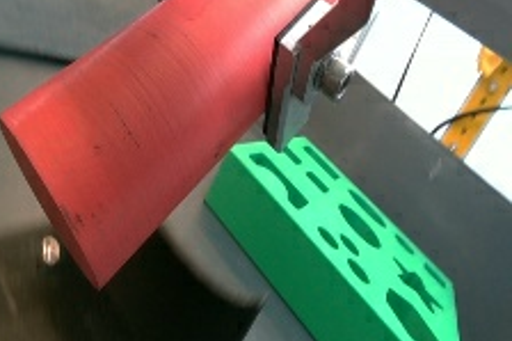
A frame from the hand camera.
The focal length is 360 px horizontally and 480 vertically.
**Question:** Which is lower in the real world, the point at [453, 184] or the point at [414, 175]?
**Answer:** the point at [414, 175]

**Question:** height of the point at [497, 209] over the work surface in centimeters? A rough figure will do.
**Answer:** 14cm

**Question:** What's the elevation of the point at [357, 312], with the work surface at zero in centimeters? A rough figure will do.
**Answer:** 4cm

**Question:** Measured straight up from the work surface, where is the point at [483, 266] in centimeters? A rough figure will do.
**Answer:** 9cm

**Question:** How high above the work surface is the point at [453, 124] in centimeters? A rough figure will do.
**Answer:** 19cm

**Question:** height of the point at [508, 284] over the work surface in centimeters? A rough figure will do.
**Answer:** 9cm

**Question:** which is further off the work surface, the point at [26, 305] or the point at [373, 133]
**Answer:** the point at [373, 133]

